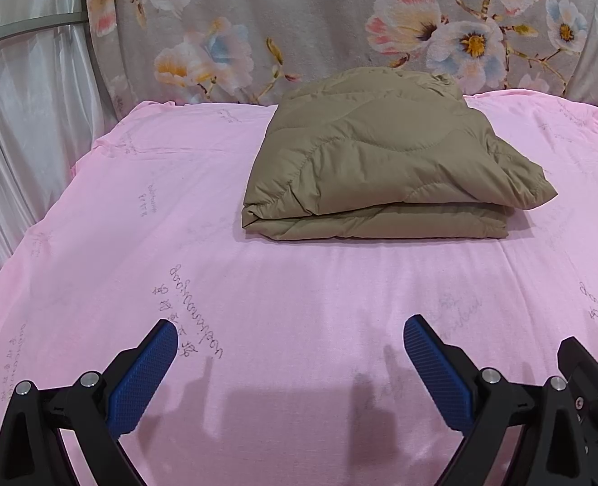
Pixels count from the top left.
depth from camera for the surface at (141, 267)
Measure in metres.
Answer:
The camera is separated from the surface at (141, 267) by 0.233 m.
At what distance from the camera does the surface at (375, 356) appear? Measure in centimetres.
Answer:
Looking through the camera, the surface at (375, 356) is about 14.5 cm away.
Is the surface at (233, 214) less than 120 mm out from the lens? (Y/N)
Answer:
N.
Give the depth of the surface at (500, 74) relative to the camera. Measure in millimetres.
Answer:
The surface at (500, 74) is at a depth of 453 mm.
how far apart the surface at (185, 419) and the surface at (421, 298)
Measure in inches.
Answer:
Straight-line distance, the surface at (185, 419) to the surface at (421, 298): 6.4 in.
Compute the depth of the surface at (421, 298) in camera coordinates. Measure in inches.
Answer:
The distance from the camera to the surface at (421, 298) is 6.6 in.
